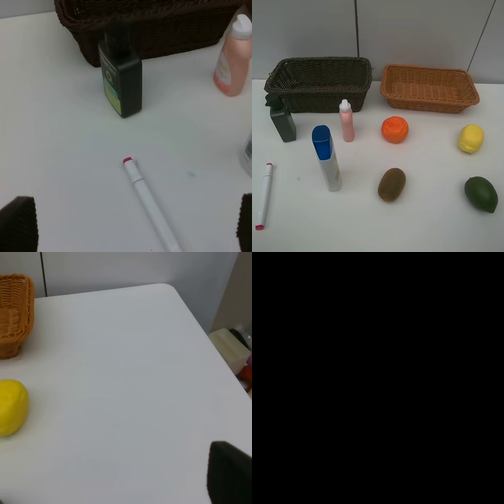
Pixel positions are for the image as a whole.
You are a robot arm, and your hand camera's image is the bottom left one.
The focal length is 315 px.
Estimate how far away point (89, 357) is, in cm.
54.3
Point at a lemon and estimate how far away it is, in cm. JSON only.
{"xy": [2, 407], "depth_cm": 40.3}
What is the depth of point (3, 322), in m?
0.612
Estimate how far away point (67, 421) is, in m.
0.449
